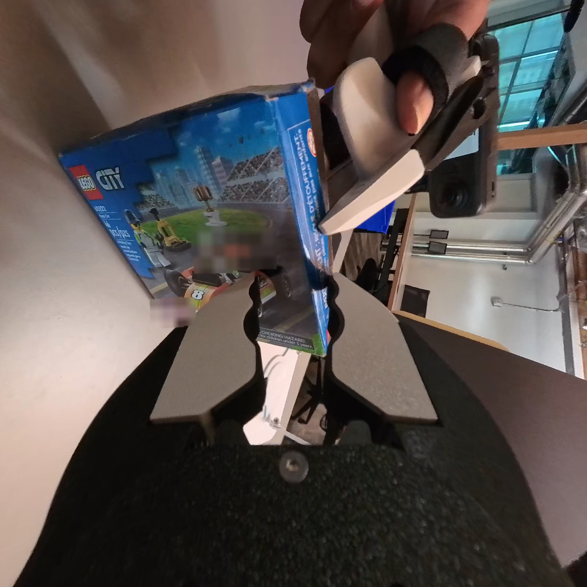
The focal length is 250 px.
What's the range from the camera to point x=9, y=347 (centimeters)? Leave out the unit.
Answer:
14.7
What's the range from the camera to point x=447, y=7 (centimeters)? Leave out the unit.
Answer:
10.9
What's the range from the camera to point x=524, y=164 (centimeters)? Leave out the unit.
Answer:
489.9
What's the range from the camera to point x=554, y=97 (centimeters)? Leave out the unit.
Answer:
439.4
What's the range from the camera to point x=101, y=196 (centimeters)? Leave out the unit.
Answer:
15.0
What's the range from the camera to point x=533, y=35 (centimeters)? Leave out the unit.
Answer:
408.4
